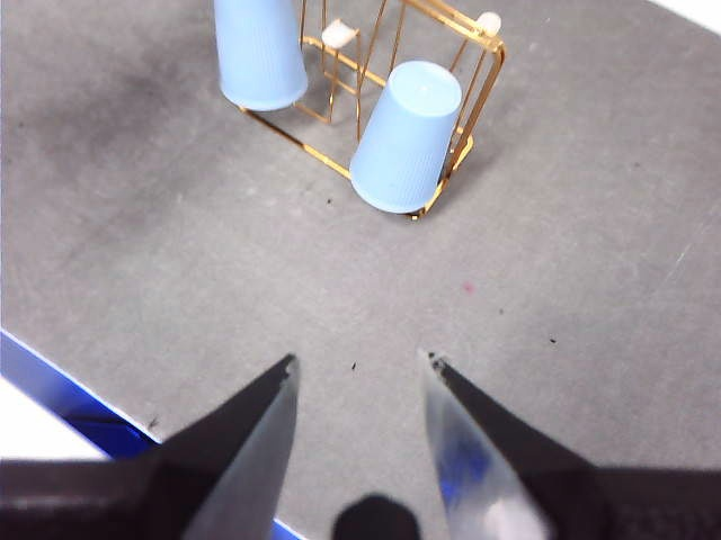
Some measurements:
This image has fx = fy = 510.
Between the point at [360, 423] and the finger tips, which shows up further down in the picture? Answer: The point at [360, 423].
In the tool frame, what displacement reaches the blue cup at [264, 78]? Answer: Left 3.5 inches; up 2.6 inches; forward 13.9 inches.
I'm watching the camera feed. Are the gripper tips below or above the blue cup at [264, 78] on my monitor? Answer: Below.
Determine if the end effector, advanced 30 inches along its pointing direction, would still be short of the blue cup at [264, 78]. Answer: No.
